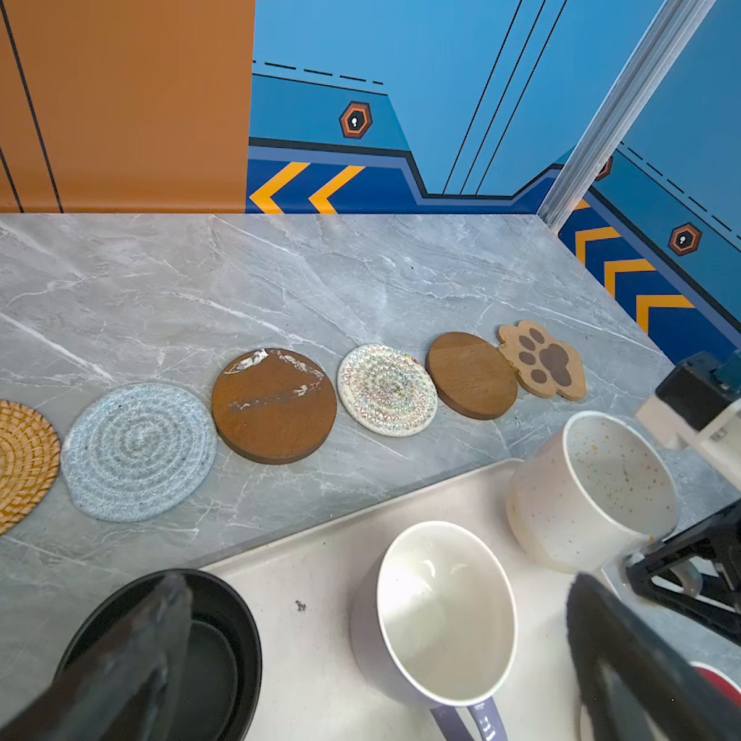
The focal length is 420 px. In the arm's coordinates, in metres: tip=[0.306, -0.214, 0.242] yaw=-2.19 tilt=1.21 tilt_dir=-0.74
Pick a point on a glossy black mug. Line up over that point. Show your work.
Glossy black mug: pixel (220, 646)
Where the gripper would land: (264, 704)
Offset right in the picture ~ -0.032 m
Offset up in the picture ~ 0.026 m
Picture right, in the arm's axes = (cos(yaw), sin(yaw)) = (cos(-2.19), sin(-2.19)) = (-0.580, -0.814)
Picture up, in the arm's axes = (-sin(yaw), cos(yaw)) = (0.814, -0.580)
Move = offset right * picture right + offset up * picture up = -0.032 * (-0.580, -0.814) + 0.026 * (0.814, -0.580) = (0.040, 0.011) m
Target = tip + move = (0.306, -0.214) + (0.040, 0.011) = (0.346, -0.203) m
Length of the move = sqrt(0.040**2 + 0.011**2) = 0.041 m
Lined up before the move (within 0.02 m)? 0.041 >= 0.02, so no
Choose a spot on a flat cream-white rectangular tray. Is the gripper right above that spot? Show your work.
Flat cream-white rectangular tray: pixel (316, 578)
Where the gripper would land: (264, 704)
Offset right in the picture ~ 0.025 m
Offset up in the picture ~ 0.068 m
Picture right, in the arm's axes = (cos(yaw), sin(yaw)) = (cos(-2.19), sin(-2.19)) = (-0.580, -0.814)
Picture up, in the arm's axes = (-sin(yaw), cos(yaw)) = (0.814, -0.580)
Move = offset right * picture right + offset up * picture up = 0.025 * (-0.580, -0.814) + 0.068 * (0.814, -0.580) = (0.041, -0.060) m
Target = tip + move = (0.306, -0.214) + (0.041, -0.060) = (0.347, -0.274) m
Length of the move = sqrt(0.041**2 + (-0.060)**2) = 0.073 m
Lined up (within 0.02 m)? 0.073 >= 0.02, so no
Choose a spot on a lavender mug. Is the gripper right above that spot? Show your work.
Lavender mug: pixel (433, 615)
Where the gripper would land: (264, 704)
Offset right in the picture ~ 0.113 m
Offset up in the picture ~ 0.050 m
Picture right, in the arm's axes = (cos(yaw), sin(yaw)) = (cos(-2.19), sin(-2.19)) = (-0.580, -0.814)
Picture up, in the arm's axes = (-sin(yaw), cos(yaw)) = (0.814, -0.580)
Move = offset right * picture right + offset up * picture up = 0.113 * (-0.580, -0.814) + 0.050 * (0.814, -0.580) = (-0.025, -0.121) m
Target = tip + move = (0.306, -0.214) + (-0.025, -0.121) = (0.281, -0.335) m
Length of the move = sqrt((-0.025)**2 + (-0.121)**2) = 0.124 m
Lined up (within 0.02 m)? 0.124 >= 0.02, so no
